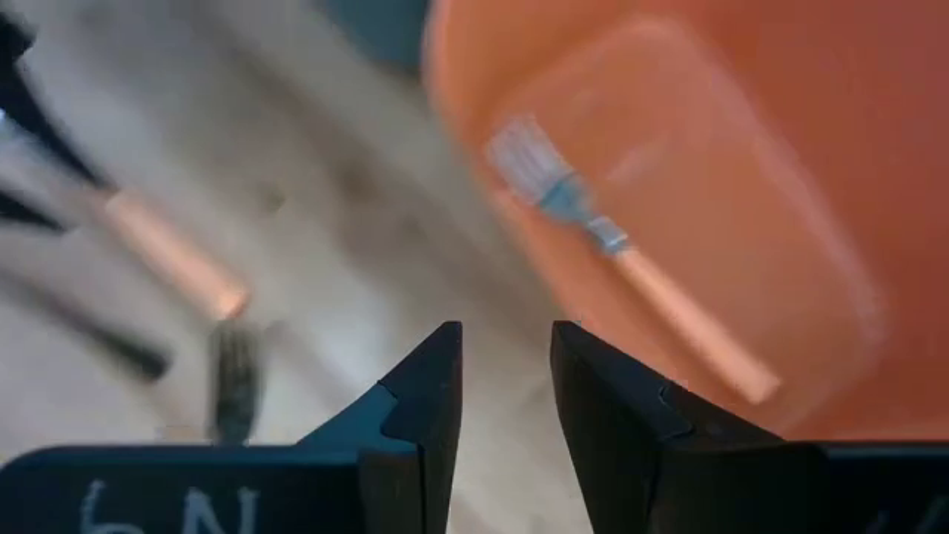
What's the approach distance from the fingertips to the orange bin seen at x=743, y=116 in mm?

195

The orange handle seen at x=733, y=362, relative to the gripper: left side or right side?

right

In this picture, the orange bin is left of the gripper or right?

right

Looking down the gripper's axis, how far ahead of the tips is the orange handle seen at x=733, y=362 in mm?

131

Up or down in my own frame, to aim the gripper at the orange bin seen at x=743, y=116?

up

